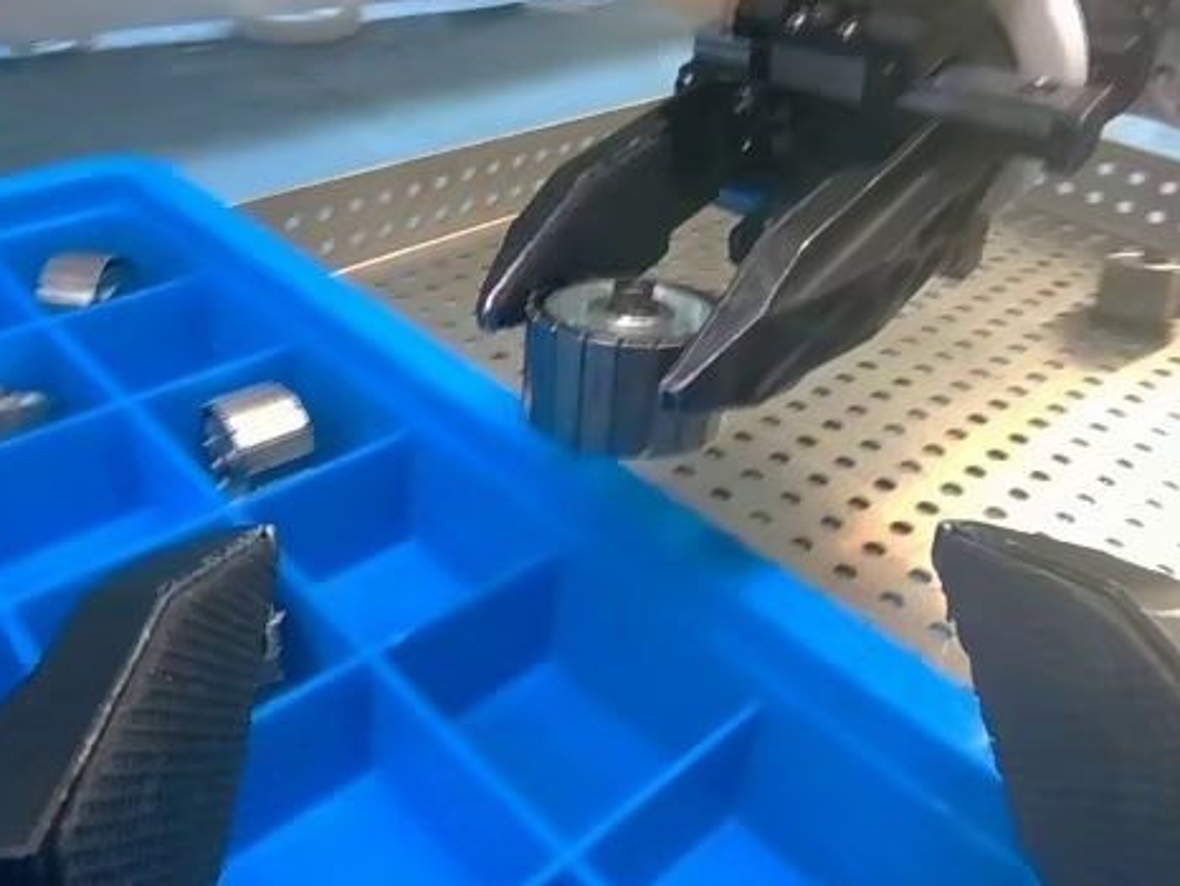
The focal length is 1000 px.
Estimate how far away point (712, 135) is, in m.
0.206
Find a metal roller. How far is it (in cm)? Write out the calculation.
Position in the image: (606, 340)
Opposite edges: (621, 282), (621, 454)
Apparent span = 454 - 282 = 172 px
Actual span ≈ 3.1 cm
Distance = focal length · actual span / apparent span = 1000 · 3.1 / 172 = 18.0 cm
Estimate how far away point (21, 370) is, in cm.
28.5
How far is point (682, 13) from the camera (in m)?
0.786
